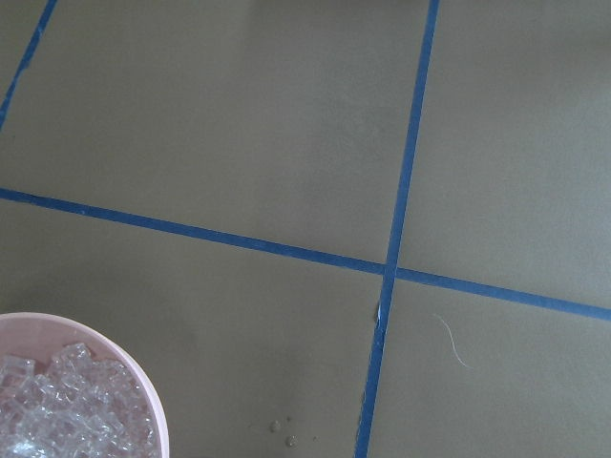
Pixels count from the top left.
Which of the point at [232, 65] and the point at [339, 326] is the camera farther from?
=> point at [232, 65]
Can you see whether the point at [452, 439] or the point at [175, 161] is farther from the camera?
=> point at [175, 161]
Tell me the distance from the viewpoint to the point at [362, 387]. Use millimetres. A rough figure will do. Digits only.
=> 373
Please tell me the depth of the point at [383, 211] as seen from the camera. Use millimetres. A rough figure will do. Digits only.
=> 413
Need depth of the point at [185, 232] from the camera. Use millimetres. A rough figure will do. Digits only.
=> 407
